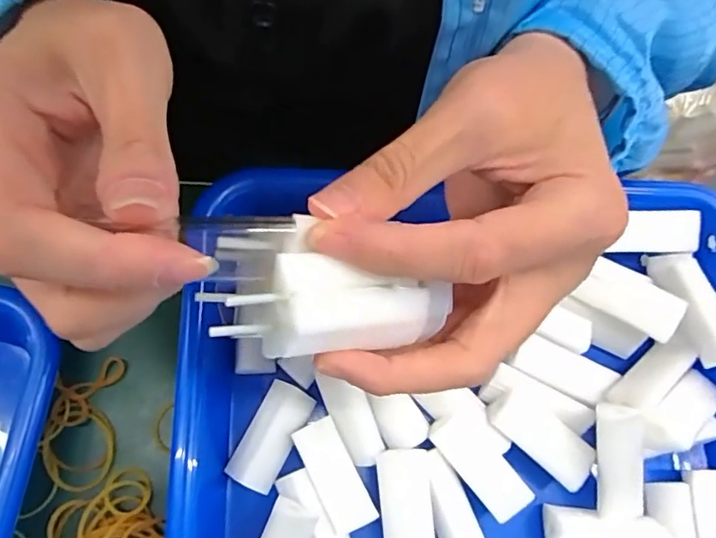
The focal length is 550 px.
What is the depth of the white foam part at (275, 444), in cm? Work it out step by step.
Edge pixels: (298, 388), (243, 486)
Actual size ≈ 4.8 cm
Size in pixels = √((298 − 243)² + (486 − 388)²) = 112 px
Distance from the camera = focal length × actual size ÷ size in pixels = 550 × 4.8 ÷ 112 = 23.6 cm
